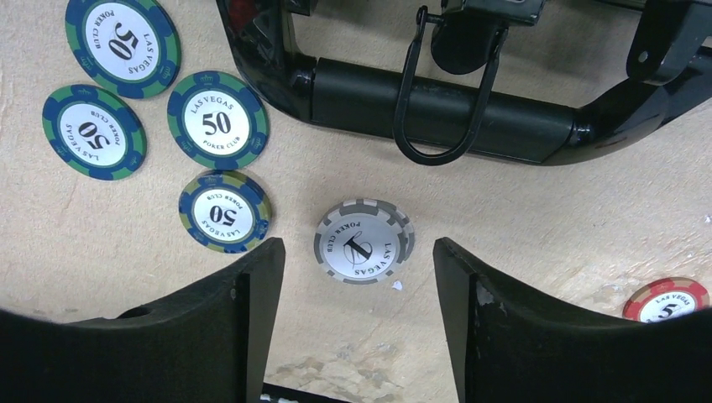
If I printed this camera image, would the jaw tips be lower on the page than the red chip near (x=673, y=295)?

no

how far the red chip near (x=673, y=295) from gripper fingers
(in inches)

6.4 in

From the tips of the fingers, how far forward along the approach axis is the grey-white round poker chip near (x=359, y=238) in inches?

0.3 in

